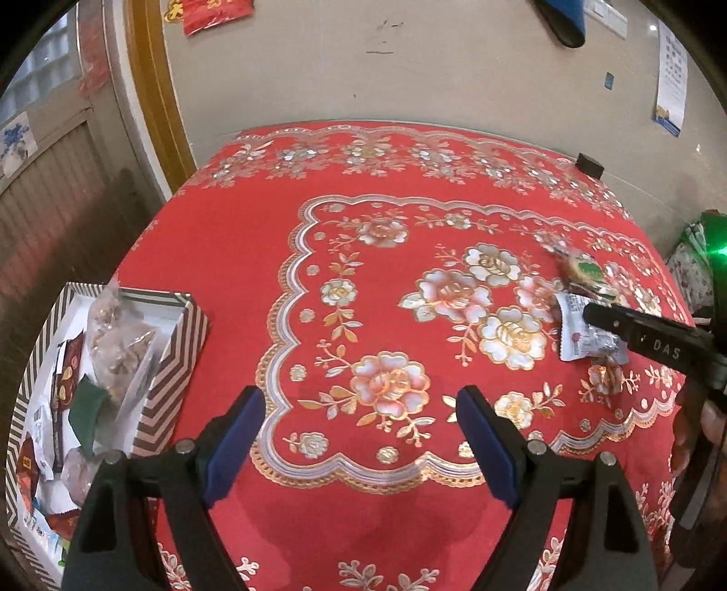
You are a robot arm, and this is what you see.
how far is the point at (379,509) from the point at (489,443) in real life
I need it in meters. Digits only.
0.090
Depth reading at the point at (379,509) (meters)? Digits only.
0.128
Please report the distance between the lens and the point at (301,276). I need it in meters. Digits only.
0.225
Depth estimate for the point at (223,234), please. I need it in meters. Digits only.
0.262
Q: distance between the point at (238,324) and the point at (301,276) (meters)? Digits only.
0.065
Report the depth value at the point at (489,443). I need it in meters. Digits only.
0.078
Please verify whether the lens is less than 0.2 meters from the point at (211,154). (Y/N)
N
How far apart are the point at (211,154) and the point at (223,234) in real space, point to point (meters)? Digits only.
0.468
